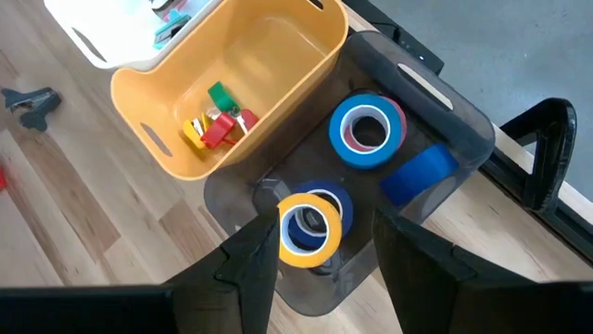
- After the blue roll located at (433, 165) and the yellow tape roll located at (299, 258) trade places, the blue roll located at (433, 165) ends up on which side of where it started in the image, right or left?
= left
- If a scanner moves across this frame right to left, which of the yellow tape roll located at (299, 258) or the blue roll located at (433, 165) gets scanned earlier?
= the blue roll
